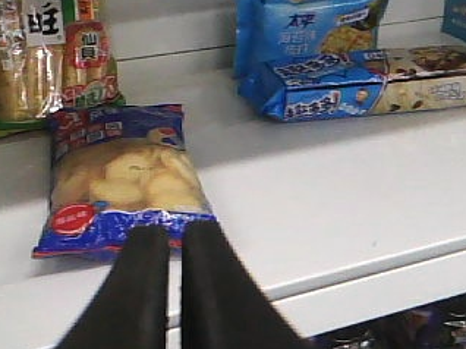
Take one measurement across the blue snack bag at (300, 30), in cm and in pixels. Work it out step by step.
True size ≈ 14.1 cm
Endpoints: (236, 35), (377, 25)
Size in the image = √((377 - 236)² + (35 - 25)²) = 141 px
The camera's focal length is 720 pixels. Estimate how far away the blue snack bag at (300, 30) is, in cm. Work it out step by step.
Distance = focal length · true size / size in the image = 720 · 14.1 / 141 = 72.0 cm
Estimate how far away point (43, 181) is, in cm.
56.7
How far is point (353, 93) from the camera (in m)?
0.632
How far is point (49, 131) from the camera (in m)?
0.649
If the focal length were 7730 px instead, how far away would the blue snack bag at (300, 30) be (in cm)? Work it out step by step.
Distance = focal length · true size / size in the image = 7730 · 14.1 / 141 = 773.0 cm
